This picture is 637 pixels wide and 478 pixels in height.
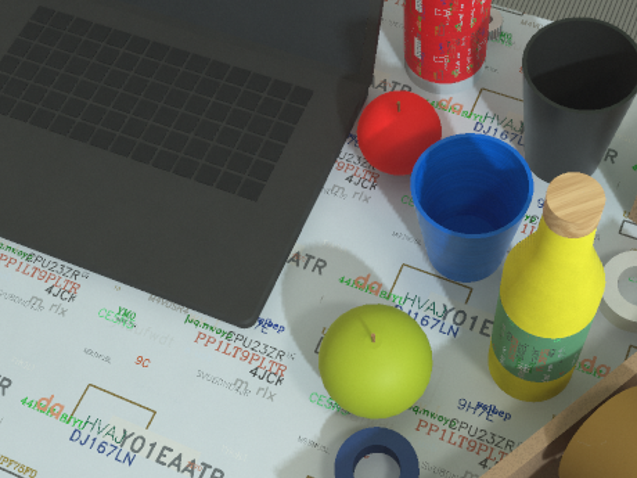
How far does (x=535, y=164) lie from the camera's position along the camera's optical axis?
78.5cm

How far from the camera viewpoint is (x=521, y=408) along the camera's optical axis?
0.714 meters

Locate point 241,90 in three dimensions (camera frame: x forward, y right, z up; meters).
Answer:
(0.845, -0.063, 0.122)

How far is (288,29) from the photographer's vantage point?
83.7cm

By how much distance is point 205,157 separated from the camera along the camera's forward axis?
0.817 metres

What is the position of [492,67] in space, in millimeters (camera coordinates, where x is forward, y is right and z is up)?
(852, 144, 143)

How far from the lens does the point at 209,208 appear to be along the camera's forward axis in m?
0.795

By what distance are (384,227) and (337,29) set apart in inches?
6.48

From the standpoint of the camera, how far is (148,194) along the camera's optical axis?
0.805m

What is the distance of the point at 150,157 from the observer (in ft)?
2.692

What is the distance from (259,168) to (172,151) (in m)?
0.073

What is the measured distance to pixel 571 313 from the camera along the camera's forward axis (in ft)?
1.932

